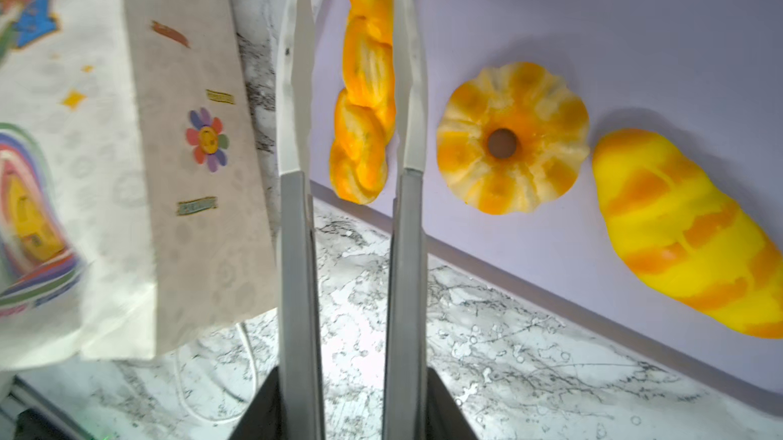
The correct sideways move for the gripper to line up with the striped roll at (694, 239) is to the right.
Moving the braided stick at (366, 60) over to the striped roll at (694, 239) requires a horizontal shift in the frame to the right.
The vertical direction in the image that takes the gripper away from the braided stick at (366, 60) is down.
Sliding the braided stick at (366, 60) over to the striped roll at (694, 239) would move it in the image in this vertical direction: down.
